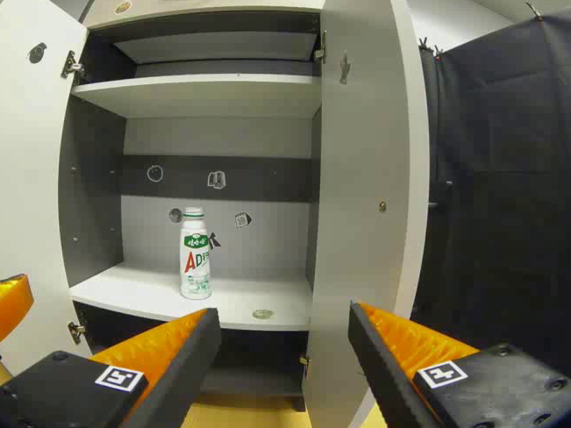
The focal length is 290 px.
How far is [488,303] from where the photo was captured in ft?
2.50

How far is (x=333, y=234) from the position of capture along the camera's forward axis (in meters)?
0.35

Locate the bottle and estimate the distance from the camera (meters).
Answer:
[195, 255], 0.518 meters

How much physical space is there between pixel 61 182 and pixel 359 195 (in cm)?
50.2

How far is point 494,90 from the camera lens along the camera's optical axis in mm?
747

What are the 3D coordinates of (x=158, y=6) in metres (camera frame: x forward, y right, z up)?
(0.342, -0.236, 0.424)

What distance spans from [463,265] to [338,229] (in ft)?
2.87

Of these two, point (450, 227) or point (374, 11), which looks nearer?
point (374, 11)

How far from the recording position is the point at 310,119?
2.316ft

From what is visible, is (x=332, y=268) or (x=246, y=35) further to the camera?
(x=246, y=35)

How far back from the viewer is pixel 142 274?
61.5 cm

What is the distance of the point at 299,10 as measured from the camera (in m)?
0.37

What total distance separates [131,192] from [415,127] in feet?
2.37

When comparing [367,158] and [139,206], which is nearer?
[367,158]

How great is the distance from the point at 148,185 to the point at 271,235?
363mm

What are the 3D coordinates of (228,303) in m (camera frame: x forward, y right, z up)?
(0.528, -0.111, -0.203)

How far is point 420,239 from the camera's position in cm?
16.6

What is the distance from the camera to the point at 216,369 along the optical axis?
56.3 cm
